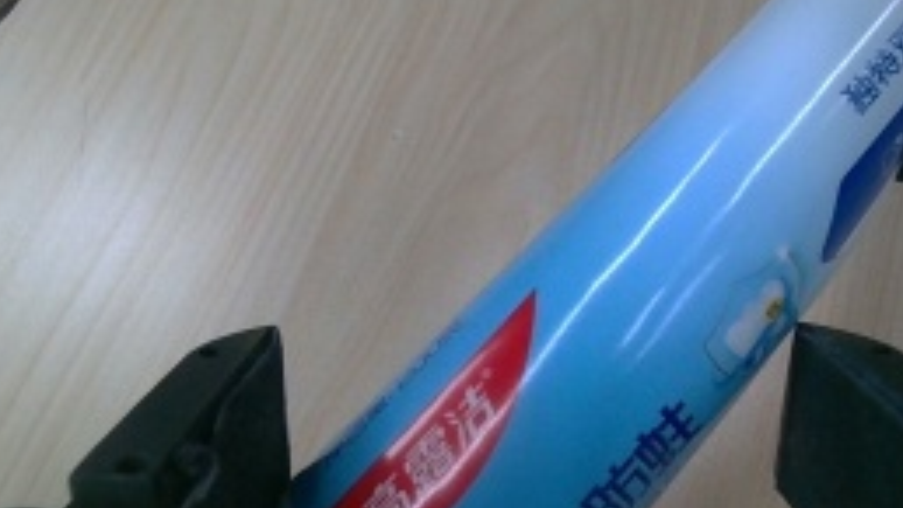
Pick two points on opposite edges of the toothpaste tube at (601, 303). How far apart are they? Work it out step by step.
Physical size ≈ 2.8 cm
Edges: (531, 245), (726, 405)
Apparent size = sqrt((726 - 531)^2 + (405 - 245)^2) = 252 px
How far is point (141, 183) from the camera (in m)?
0.249
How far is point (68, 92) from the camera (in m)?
0.282
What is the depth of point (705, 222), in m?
0.077
